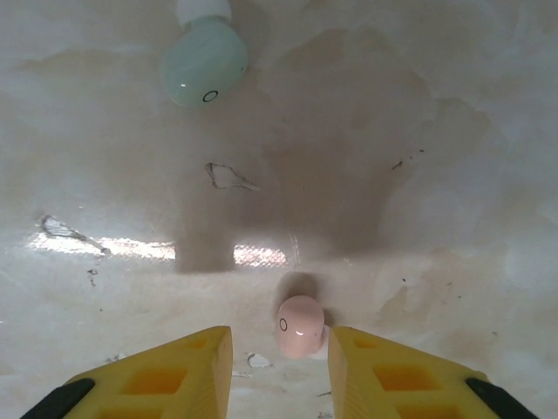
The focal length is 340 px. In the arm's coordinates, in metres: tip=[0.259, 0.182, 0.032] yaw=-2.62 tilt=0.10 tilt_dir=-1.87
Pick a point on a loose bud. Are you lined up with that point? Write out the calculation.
Loose bud: at (302, 326)
Where the gripper would land: (275, 290)
Offset right in the image ≈ 0.008 m
Offset up in the image ≈ -0.007 m
Image right, in the arm's axes = (cos(yaw), sin(yaw)) = (cos(-2.62), sin(-2.62)) = (-0.867, -0.498)
Image up, in the arm's axes = (-sin(yaw), cos(yaw)) = (0.498, -0.867)
Move = offset right × image right + offset up × image up = 0.008 × (-0.867, -0.498) + (-0.007) × (0.498, -0.867) = (-0.010, 0.002) m
New position = tip + move = (0.259, 0.182) + (-0.010, 0.002) = (0.249, 0.184) m
Distance to move = √((-0.010)² + 0.002²) = 0.010 m
Lined up (within 0.02 m)? 0.010 < 0.02, so yes
